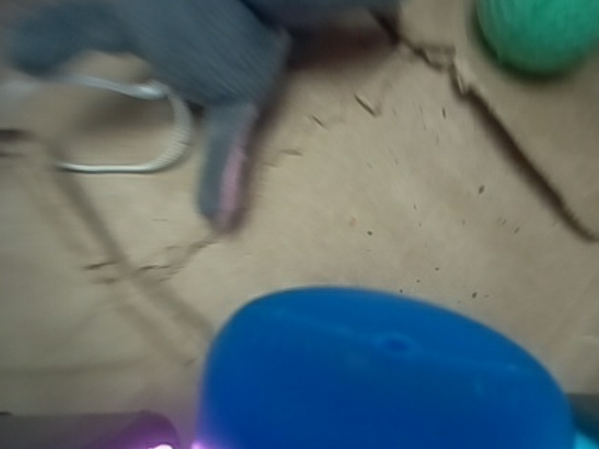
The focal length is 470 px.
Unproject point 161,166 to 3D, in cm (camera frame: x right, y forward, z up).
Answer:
(-3.8, 13.4, 1.6)

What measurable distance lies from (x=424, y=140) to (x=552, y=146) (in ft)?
0.14

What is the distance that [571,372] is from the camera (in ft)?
0.45

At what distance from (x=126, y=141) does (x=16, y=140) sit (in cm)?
2.9

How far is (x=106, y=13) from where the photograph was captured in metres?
0.11

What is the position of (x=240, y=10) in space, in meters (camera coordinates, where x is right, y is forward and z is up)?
(-0.014, 0.112, 0.049)

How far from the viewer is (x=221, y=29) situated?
0.11 meters

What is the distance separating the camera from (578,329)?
14.1 cm

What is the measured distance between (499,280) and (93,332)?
11.9 cm

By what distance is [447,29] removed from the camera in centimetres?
15.5

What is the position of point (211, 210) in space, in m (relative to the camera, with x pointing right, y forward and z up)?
(-0.022, 0.121, 0.004)

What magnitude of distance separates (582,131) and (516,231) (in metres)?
0.04

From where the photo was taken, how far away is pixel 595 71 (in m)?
0.16

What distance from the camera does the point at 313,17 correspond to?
4.54 inches

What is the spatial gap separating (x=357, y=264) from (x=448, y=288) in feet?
0.10

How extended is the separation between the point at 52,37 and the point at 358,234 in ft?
0.30

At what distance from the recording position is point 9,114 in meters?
0.13

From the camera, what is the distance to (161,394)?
12.0cm
